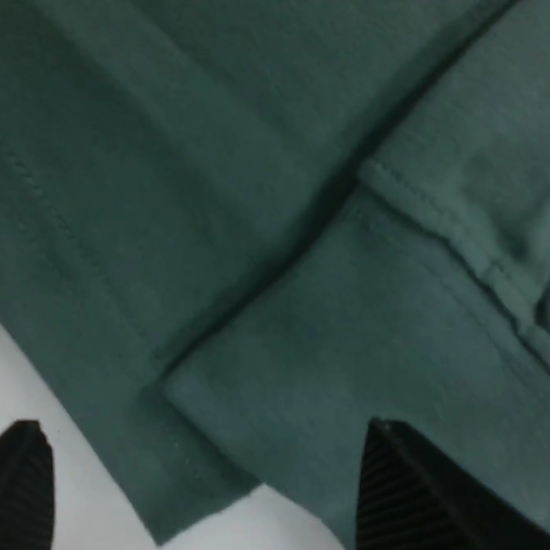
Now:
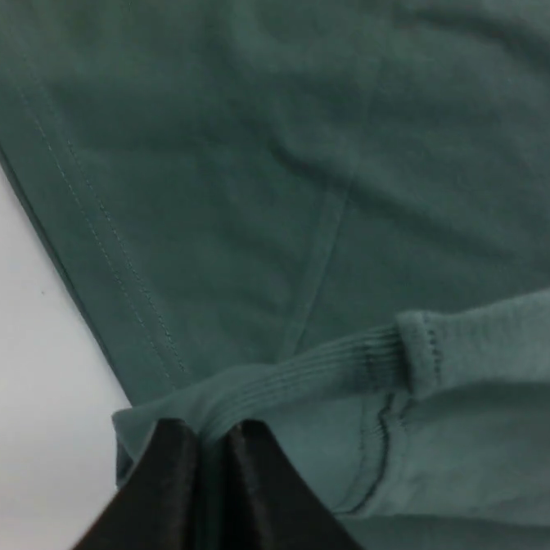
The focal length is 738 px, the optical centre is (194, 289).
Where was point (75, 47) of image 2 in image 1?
out of view
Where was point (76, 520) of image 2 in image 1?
out of view
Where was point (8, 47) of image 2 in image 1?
out of view
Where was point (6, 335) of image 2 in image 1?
out of view
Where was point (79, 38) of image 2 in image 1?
out of view
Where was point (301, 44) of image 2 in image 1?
out of view
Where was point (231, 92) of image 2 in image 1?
out of view
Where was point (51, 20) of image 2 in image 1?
out of view
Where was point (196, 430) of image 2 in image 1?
on the gripper
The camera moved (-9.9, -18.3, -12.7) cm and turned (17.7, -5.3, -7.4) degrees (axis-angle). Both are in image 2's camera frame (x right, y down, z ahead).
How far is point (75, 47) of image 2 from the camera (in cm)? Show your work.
Match in image 1: out of view, so can't triangulate
Depth ≈ 22.6 cm
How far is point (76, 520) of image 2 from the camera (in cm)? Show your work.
Match in image 1: out of view, so can't triangulate
Depth ≈ 25.1 cm
